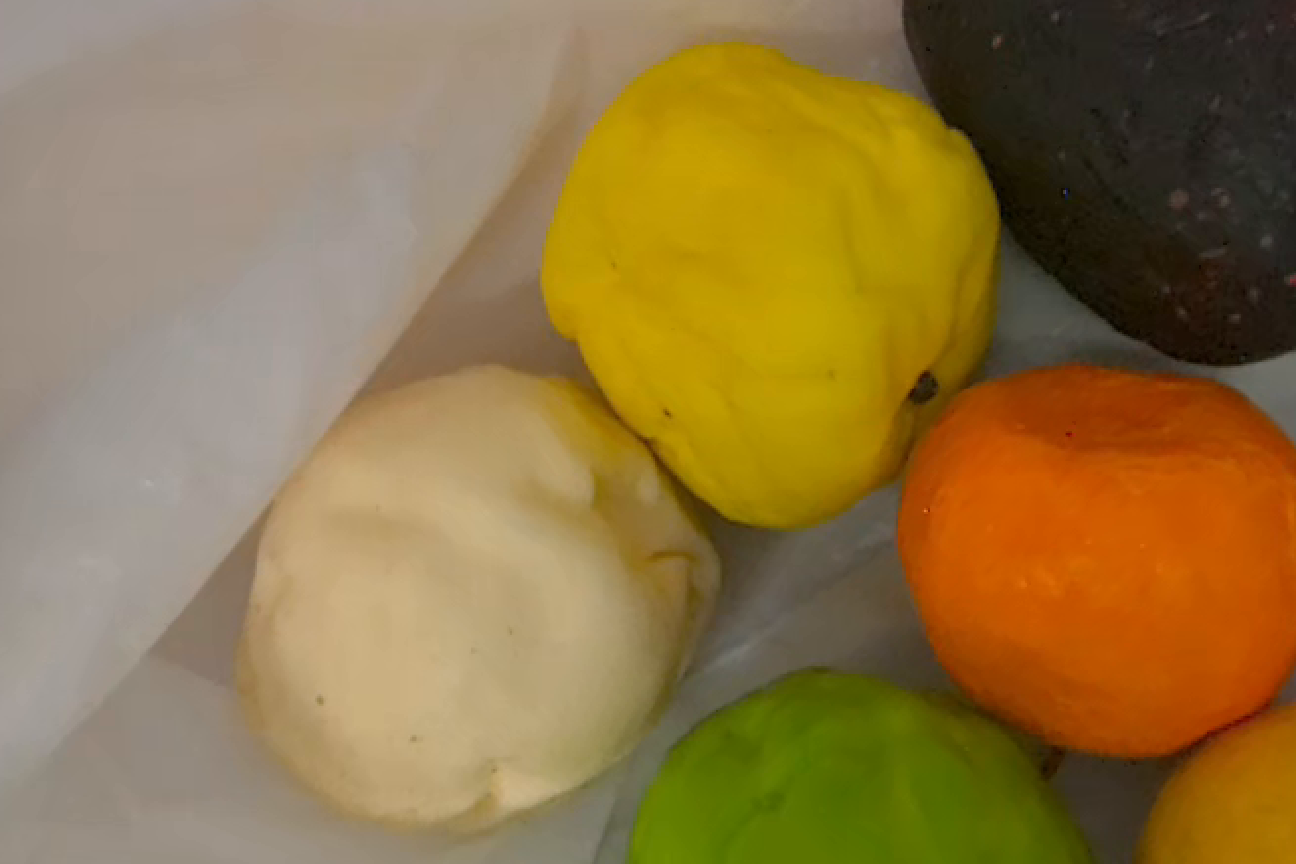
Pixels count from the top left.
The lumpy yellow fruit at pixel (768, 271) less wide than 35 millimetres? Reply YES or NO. NO
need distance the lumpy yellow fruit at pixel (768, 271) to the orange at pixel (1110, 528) It comes to 58 millimetres.
